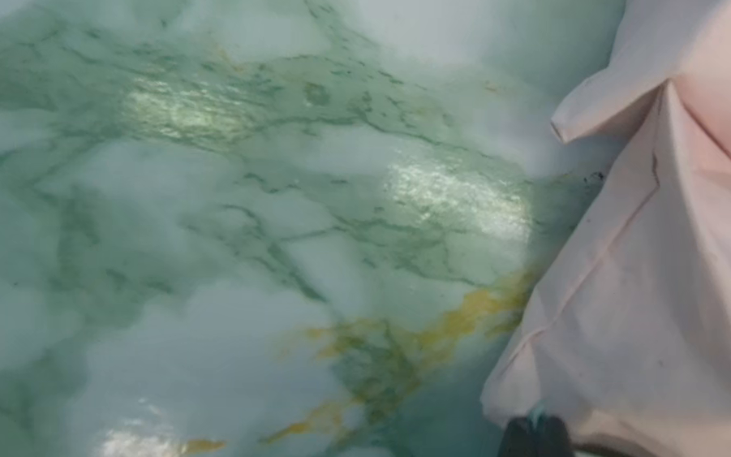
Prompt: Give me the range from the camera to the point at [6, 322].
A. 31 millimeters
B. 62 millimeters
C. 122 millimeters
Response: C.

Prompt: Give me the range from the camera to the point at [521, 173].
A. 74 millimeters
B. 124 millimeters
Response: B.

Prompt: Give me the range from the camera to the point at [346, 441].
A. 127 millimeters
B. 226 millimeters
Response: A.

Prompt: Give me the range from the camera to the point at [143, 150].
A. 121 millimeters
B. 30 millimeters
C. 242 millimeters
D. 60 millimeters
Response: A.

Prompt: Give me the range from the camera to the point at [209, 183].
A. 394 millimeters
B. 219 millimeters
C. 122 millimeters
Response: C.

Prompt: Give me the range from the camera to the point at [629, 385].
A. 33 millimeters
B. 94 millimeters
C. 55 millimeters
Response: B.

